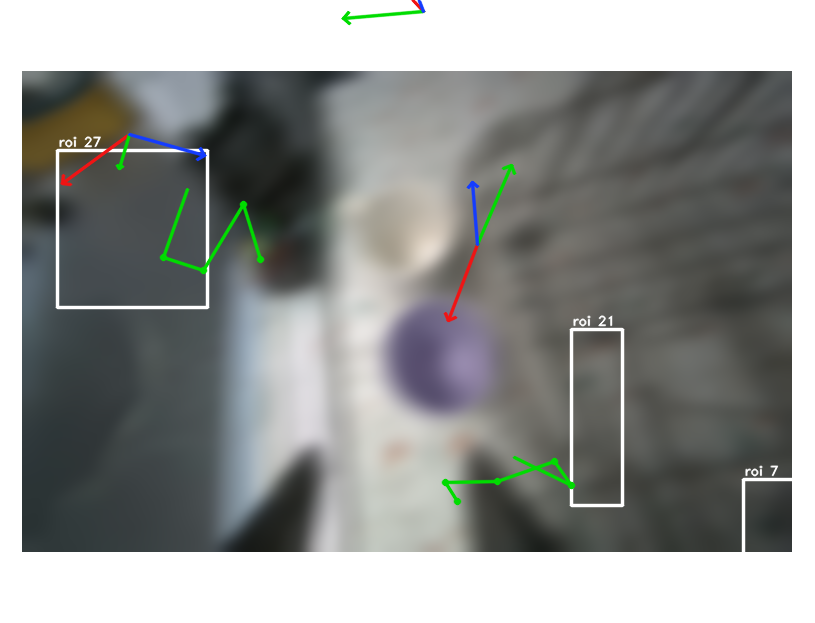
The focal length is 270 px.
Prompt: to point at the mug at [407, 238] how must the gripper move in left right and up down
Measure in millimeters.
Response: 21 right and 9 up

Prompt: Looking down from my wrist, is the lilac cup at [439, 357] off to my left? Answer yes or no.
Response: no

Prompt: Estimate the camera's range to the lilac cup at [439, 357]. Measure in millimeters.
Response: 286

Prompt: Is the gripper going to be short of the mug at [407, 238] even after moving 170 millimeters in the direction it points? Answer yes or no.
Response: yes

